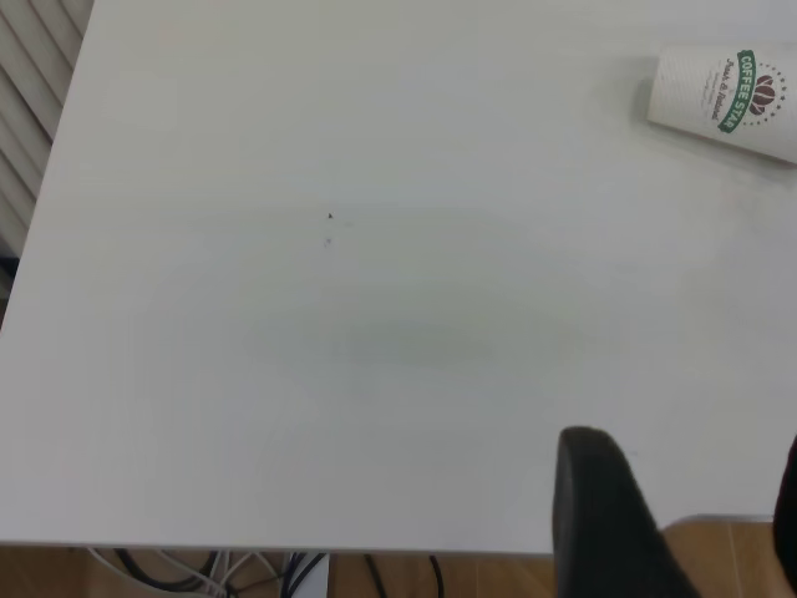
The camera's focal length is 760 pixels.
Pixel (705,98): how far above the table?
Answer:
49 mm
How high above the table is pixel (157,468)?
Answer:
0 mm
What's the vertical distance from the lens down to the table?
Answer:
480 mm
